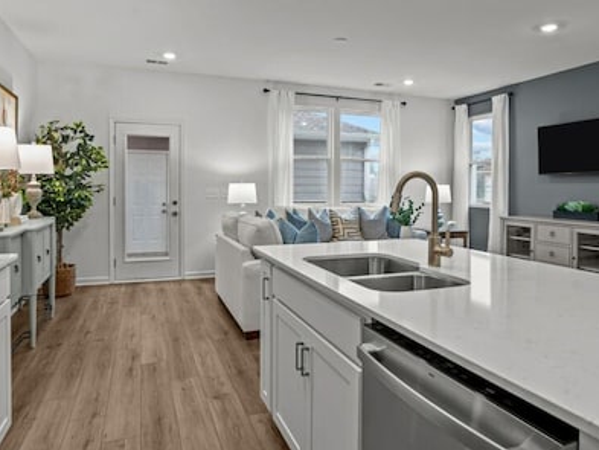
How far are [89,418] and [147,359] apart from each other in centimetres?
79

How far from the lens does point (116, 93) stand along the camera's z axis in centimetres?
550

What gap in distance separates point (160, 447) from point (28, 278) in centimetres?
172

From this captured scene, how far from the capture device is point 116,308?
4553 mm

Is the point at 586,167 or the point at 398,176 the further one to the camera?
the point at 398,176

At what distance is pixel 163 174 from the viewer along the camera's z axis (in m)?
5.77

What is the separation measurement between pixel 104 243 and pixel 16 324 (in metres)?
1.78

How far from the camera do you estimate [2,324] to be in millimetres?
2058

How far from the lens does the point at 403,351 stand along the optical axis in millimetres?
1093

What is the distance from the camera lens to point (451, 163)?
728 centimetres

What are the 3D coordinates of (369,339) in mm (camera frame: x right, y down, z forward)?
(193, 309, 1254)

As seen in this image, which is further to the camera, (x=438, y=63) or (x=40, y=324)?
(x=438, y=63)

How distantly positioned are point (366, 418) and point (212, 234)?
196 inches

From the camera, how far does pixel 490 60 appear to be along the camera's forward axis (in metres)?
4.92

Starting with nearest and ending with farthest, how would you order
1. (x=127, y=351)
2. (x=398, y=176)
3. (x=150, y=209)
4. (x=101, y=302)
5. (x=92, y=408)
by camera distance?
(x=92, y=408) → (x=127, y=351) → (x=101, y=302) → (x=150, y=209) → (x=398, y=176)

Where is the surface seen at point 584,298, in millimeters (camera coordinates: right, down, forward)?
(827, 209, 1297)

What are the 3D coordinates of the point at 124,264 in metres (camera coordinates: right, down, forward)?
(-2.15, 0.47, 5.68)

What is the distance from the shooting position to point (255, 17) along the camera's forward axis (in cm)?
375

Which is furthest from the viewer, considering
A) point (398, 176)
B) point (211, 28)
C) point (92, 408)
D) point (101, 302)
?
point (398, 176)

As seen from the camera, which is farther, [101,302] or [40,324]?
[101,302]

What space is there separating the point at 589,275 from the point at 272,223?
2.42 m

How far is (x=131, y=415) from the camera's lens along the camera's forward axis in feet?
8.20

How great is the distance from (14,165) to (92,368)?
55.0 inches
